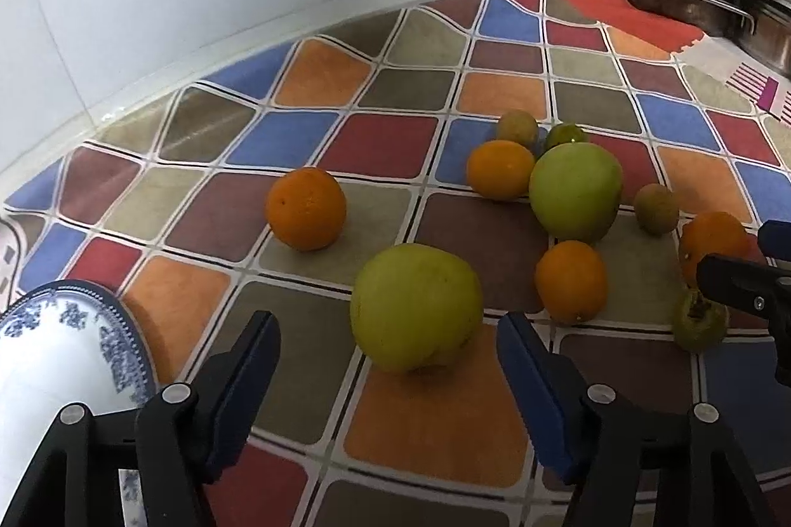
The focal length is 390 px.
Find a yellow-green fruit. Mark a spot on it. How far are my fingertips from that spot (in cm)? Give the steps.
Where the fingertips would meet: pixel (387, 318), depth: about 13.1 cm
Yellow-green fruit: pixel (415, 301), depth: about 12.4 cm
Forward = object depth - fingertip depth = 12.4 - 13.1 = -0.7 cm
Right of the fingertips: about 0.9 cm
Down from the fingertips: about -0.7 cm
Straight-line distance = sqrt(forward^2 + right^2 + down^2) = sqrt((-0.7)^2 + 0.9^2 + (-0.7)^2) = 1.3 cm
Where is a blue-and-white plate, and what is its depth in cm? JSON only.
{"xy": [66, 341], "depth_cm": 16.1}
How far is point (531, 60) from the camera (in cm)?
32.4
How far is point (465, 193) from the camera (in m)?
0.214
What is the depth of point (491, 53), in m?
0.339
